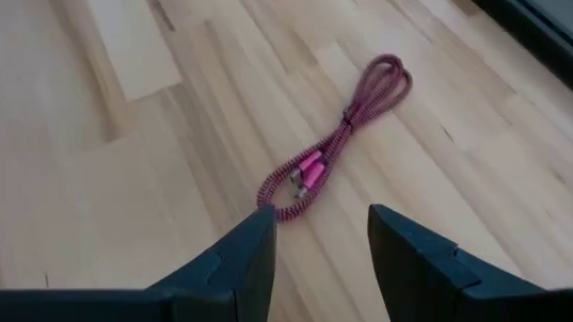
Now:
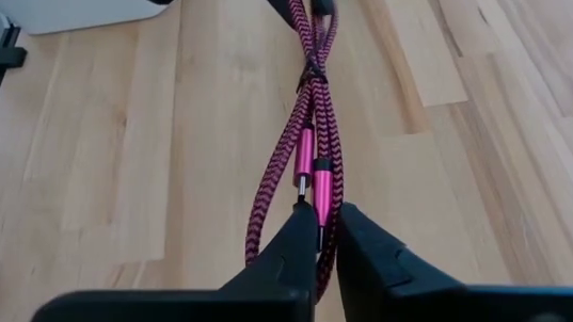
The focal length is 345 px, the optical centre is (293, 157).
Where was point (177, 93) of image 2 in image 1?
out of view
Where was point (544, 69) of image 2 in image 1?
[265, 26]
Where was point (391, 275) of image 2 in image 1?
on the gripper
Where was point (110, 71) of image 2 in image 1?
out of view
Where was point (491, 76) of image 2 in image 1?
[208, 46]
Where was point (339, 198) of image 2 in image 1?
on the gripper
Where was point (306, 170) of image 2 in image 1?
moved
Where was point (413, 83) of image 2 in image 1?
[114, 75]
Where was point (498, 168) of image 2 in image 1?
[220, 153]
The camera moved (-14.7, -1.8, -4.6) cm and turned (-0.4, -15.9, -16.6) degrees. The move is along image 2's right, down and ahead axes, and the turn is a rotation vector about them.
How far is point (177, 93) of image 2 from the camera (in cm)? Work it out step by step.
Match in image 1: out of view, so can't triangulate
Depth by eye ≈ 33.9 cm
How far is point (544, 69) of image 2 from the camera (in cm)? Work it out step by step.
Match in image 1: (265, 26)
Lens distortion: small
With the camera's turn undone = (265, 26) rotated by (0.4, 15.9, 16.6) degrees = (401, 31)
Shift in x = 401 − 544 = -143 px
Pixels from centre = 401 − 293 = 108 px
Depth = (focal length × move right − pixels from centre × move ahead) ÷ shift = (345 × (-14.7) − 108 × (-4.6)) ÷ (-143) = (-5071.5 − (-496.8)) ÷ (-143) = -4574.7 ÷ (-143) = 32.0 cm
